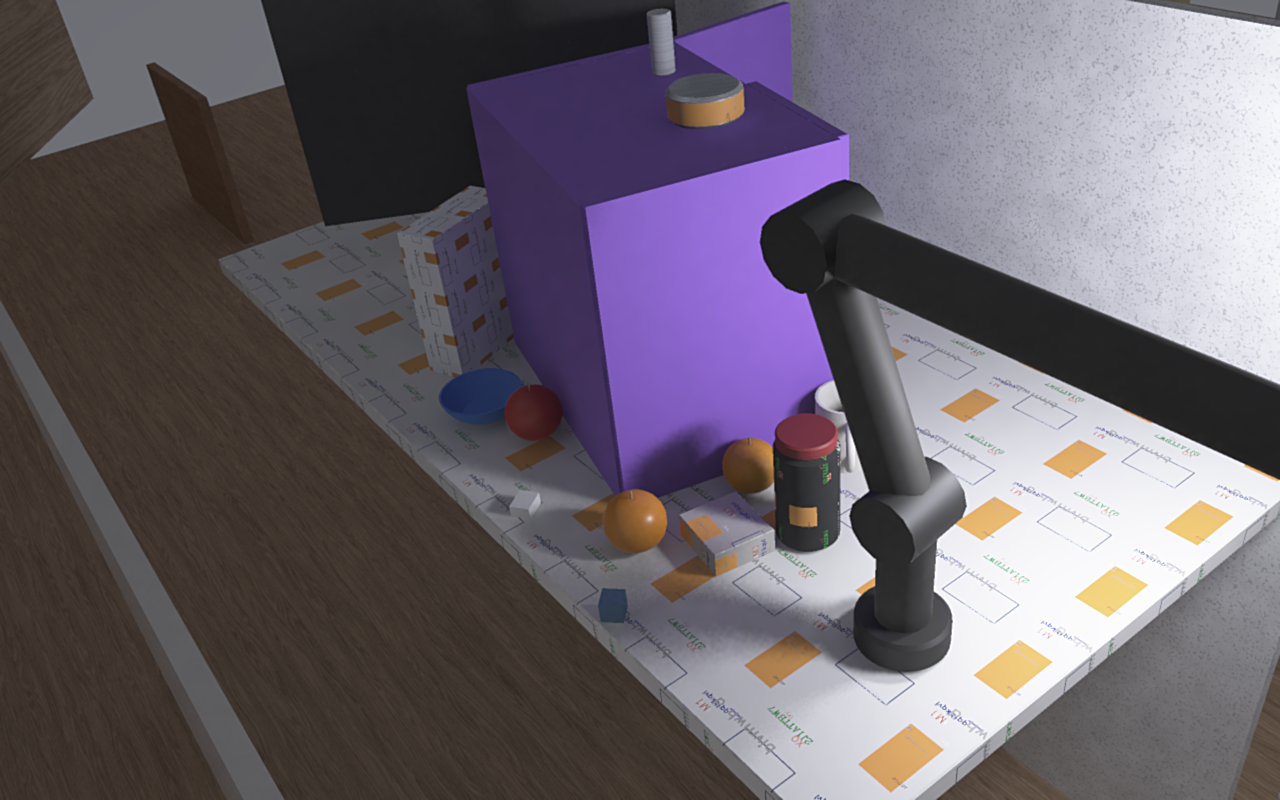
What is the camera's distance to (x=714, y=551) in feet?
3.810

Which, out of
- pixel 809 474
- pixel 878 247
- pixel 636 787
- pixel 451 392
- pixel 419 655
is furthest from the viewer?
pixel 419 655

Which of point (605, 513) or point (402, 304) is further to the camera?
point (402, 304)

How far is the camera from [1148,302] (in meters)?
1.327

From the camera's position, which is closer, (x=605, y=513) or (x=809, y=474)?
(x=809, y=474)

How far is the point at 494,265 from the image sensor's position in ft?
5.063

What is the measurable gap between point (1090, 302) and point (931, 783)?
70.9 centimetres

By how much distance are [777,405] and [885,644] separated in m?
0.347

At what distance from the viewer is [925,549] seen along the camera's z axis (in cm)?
96.7

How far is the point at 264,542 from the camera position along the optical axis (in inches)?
101.99

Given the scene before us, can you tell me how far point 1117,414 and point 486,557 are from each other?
1.495m

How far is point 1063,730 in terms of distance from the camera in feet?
5.844

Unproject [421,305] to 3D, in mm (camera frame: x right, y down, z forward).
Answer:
(-294, -127, 1502)

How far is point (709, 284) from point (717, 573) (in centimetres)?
30.3

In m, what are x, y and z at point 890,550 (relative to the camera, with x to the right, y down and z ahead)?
(0.218, 0.131, 0.971)

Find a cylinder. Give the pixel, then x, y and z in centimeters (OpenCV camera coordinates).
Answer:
[661, 42], at (2.6, -42.9, 133.7)

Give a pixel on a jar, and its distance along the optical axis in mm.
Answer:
(807, 482), 1130 mm

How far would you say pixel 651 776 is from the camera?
1.956m

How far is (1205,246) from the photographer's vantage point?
1.238 meters
